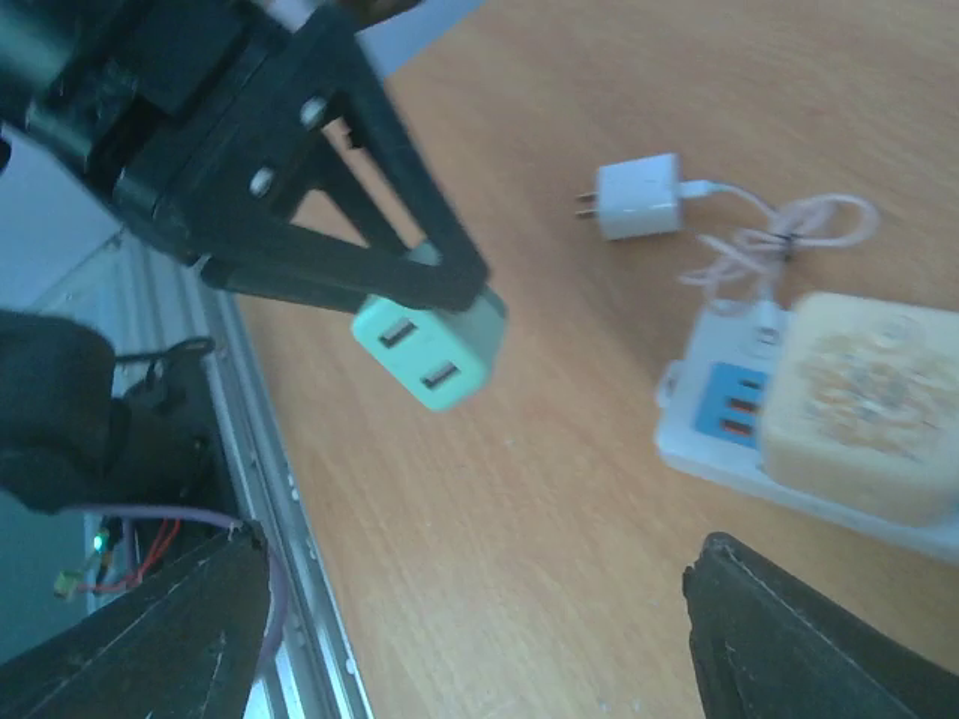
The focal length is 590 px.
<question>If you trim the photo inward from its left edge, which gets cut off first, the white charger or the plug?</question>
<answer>the plug</answer>
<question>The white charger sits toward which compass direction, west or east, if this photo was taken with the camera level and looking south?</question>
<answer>west</answer>
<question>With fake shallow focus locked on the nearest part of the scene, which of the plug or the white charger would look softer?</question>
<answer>the white charger</answer>
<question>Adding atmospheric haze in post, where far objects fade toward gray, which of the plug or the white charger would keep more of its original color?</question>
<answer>the plug</answer>
